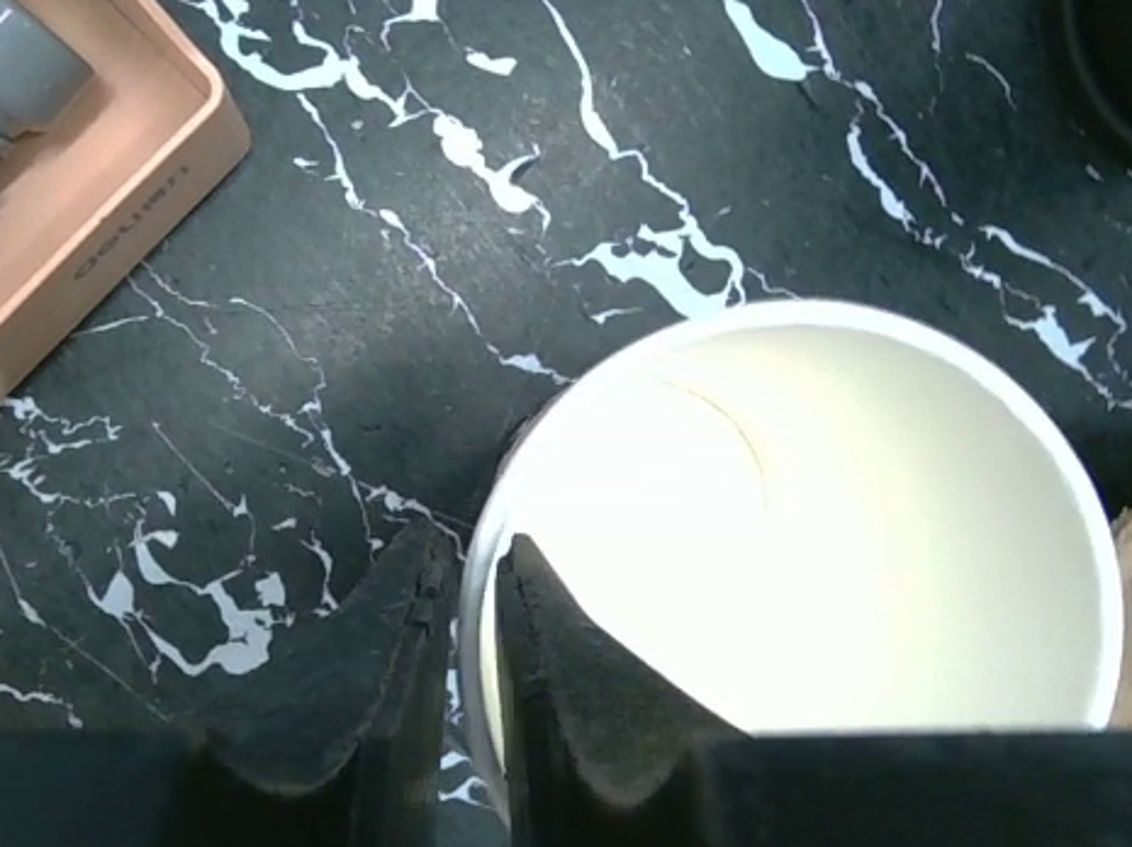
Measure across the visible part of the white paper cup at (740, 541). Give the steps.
Physical span ≈ 8.5 cm
Opposite edges: (463, 579), (1095, 493)
Span in pixels = sqrt((1095 - 463)^2 + (579 - 493)^2) = 638 px
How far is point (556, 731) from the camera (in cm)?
7.9
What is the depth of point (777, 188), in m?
0.246
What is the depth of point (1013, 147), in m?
0.250
